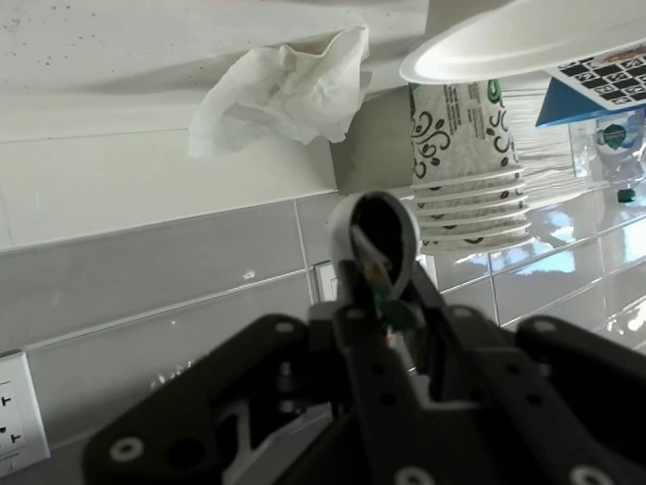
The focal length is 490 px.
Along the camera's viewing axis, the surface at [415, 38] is 38 cm out.
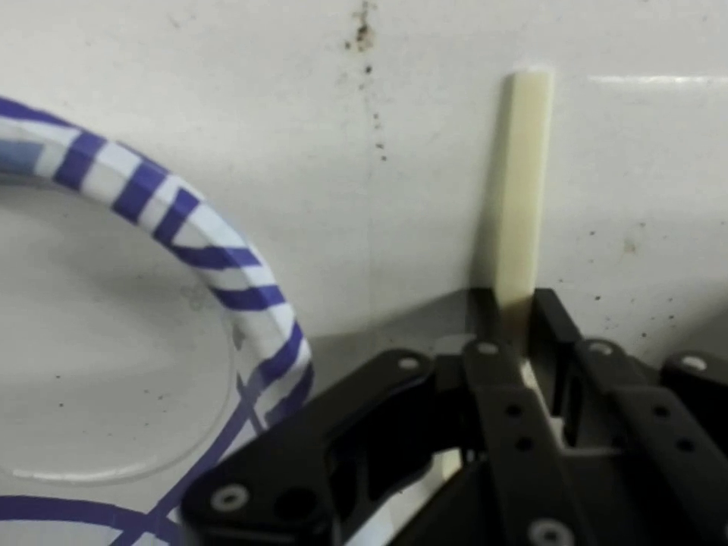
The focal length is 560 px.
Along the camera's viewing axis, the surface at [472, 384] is 11 cm out.
